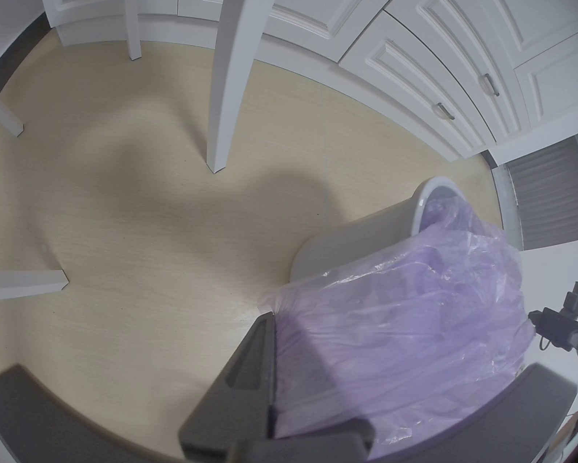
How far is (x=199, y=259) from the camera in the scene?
28.0 cm

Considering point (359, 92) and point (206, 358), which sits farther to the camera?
point (359, 92)

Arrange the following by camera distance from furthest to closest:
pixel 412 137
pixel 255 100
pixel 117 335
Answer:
1. pixel 412 137
2. pixel 255 100
3. pixel 117 335

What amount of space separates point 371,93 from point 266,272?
57.8 cm

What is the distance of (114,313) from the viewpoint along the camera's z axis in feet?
0.69

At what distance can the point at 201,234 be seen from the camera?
285 millimetres

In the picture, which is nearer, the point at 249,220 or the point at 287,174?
the point at 249,220

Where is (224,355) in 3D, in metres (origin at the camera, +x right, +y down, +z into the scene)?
(-0.104, 0.209, 0.271)

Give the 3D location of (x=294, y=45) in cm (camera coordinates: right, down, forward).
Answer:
(2.1, -43.9, 32.7)

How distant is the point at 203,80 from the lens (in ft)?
1.02

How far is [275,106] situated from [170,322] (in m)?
0.47

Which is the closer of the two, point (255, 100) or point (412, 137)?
point (255, 100)

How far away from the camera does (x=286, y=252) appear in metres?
0.34

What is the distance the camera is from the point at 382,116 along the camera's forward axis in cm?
54.3

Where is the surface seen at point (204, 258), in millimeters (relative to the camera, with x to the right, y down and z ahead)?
(-135, 44, 283)

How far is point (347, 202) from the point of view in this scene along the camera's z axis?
41.6 cm

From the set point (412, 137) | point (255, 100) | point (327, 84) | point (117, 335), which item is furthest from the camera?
point (412, 137)

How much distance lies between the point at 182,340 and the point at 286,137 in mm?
428

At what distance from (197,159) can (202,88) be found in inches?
6.92

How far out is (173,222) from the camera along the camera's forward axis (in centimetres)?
26.9

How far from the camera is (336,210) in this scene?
399 mm

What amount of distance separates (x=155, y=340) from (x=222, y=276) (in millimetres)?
153

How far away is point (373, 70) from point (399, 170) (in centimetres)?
30.1
